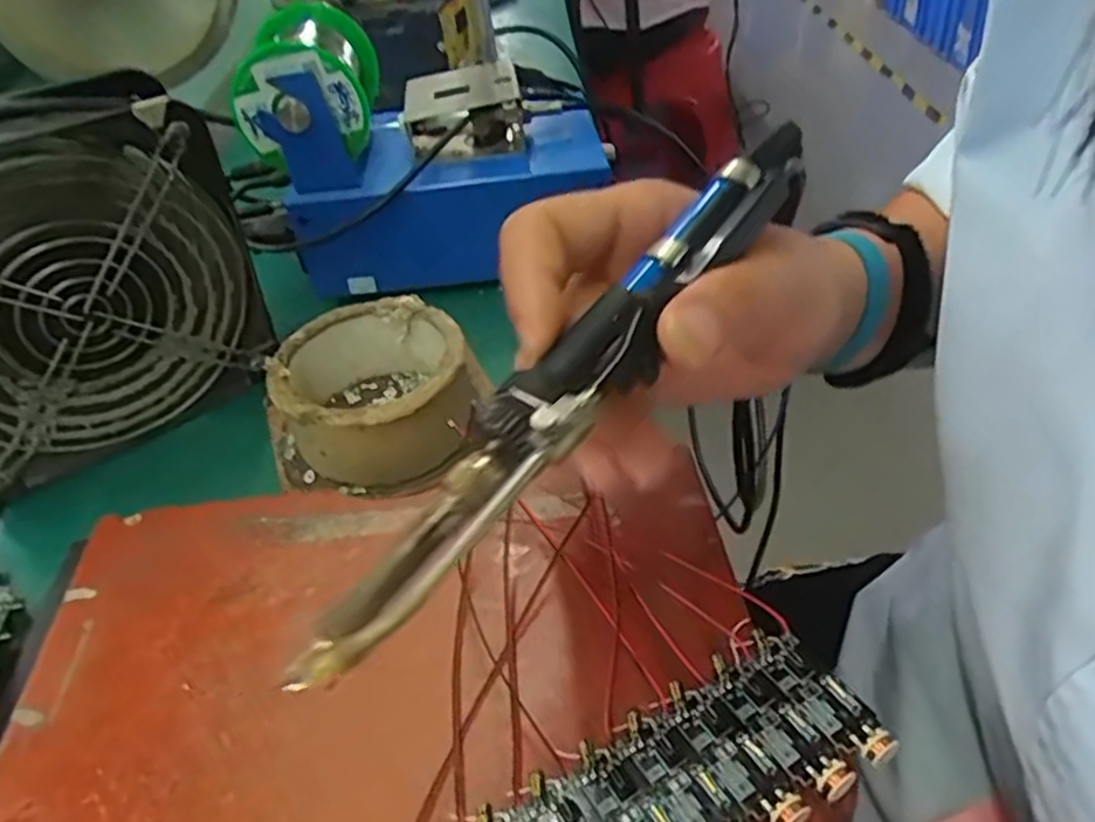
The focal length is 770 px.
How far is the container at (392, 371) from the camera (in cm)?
35.8
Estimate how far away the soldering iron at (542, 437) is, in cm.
19.6
